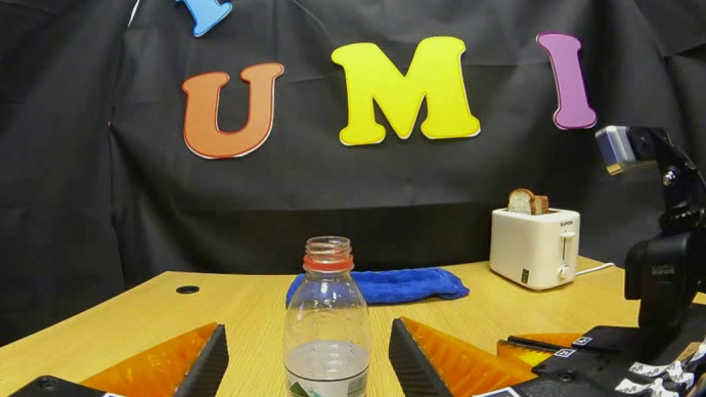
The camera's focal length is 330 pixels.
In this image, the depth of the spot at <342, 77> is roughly 74.6 centimetres.
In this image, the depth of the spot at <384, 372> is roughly 32.6 centimetres.
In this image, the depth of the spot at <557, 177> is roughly 71.6 centimetres.
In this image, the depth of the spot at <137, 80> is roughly 76.4 centimetres.
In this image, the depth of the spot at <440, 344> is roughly 12.1 centimetres.
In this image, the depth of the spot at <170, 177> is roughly 74.5 centimetres.
